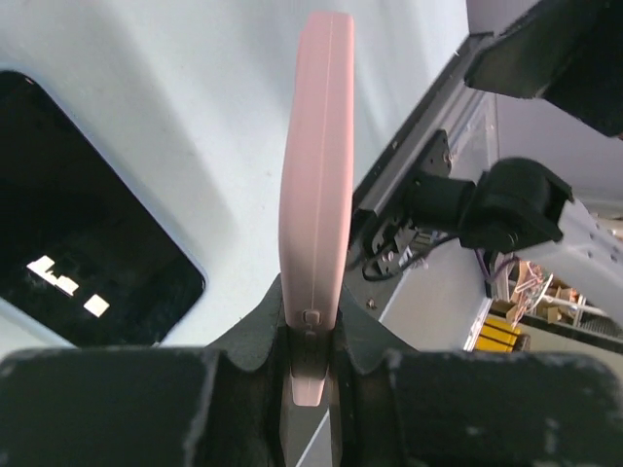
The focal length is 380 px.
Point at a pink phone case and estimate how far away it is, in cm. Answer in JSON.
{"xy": [316, 182], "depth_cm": 6.5}
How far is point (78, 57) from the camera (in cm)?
17.0
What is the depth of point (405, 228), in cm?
43.0
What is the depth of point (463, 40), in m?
0.492
